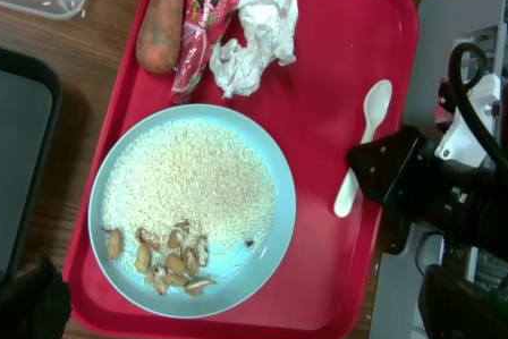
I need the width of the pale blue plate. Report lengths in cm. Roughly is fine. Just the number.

19

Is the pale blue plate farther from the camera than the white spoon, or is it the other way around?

white spoon

